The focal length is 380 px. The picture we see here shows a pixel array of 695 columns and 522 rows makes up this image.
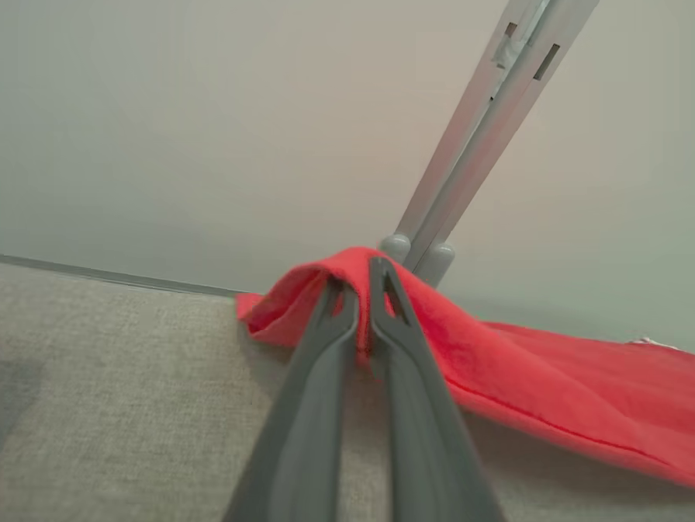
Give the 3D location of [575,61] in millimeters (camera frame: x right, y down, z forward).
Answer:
(225, -196, 357)

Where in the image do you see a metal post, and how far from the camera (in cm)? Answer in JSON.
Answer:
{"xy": [483, 130], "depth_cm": 40.2}

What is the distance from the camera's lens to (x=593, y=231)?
502mm

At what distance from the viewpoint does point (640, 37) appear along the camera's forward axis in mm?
342

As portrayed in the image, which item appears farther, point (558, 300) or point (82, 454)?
point (558, 300)

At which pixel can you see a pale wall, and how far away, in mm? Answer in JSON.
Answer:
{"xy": [165, 122], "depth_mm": 375}

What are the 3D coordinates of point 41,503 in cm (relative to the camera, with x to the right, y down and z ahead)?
(-9.1, 7.2, 10.9)

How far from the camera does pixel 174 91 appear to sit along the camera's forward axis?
0.35 meters

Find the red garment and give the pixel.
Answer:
[591, 405]

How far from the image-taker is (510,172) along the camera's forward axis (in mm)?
438

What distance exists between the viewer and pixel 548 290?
1.898 ft

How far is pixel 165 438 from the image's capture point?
5.30 inches

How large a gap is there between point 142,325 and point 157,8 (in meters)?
0.29

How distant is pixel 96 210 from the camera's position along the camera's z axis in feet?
1.43

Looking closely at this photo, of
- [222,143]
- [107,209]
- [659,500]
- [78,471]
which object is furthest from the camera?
[107,209]

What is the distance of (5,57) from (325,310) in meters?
0.43

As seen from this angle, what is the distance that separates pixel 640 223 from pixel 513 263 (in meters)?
0.17

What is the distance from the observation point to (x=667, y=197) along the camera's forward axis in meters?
0.47

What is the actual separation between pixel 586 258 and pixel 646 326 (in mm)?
253

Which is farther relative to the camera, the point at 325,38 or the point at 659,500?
the point at 325,38
